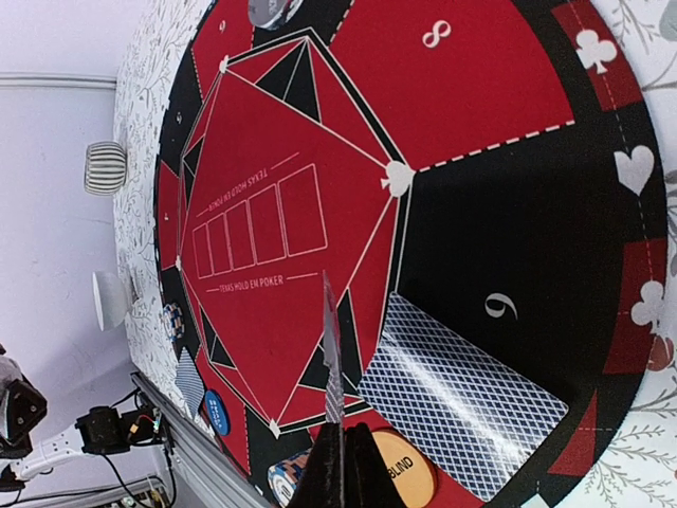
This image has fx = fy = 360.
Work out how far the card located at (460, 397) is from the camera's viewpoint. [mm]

132 mm

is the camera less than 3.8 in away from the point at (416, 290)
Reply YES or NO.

NO

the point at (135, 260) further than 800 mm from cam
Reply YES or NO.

NO

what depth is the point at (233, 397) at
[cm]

29.1 cm

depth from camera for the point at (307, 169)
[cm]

19.0 cm

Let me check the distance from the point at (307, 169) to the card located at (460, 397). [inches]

5.3 in

